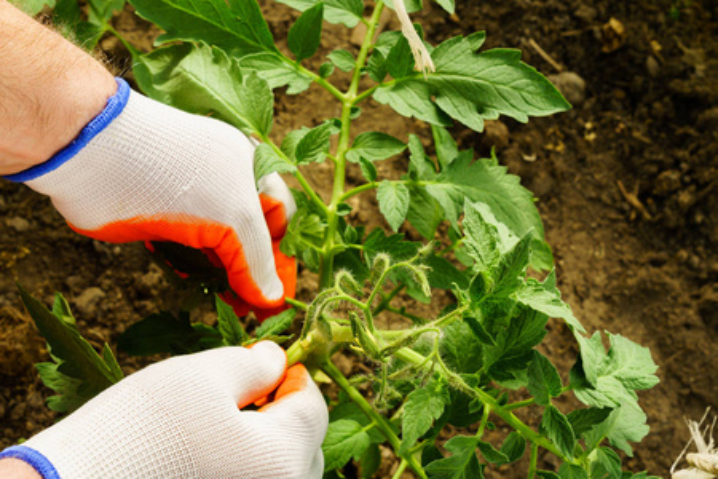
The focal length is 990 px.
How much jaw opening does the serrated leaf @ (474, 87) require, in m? About 0.055 m
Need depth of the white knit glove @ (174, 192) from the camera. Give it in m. About 0.581 m
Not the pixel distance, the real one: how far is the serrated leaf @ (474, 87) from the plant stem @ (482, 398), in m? About 0.189 m
